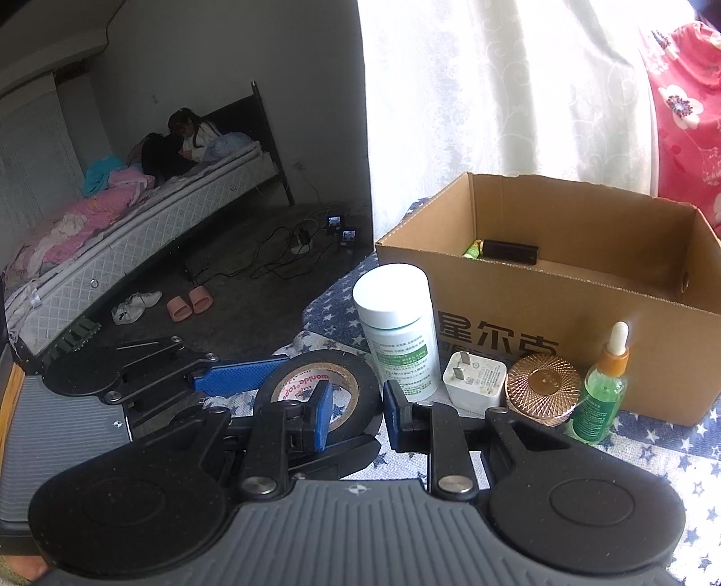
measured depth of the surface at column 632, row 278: 0.31m.
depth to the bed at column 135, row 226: 1.44m.
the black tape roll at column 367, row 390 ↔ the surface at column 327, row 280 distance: 1.30m.
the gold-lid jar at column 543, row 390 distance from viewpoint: 0.20m.
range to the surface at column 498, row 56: 0.69m.
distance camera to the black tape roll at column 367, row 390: 0.14m.
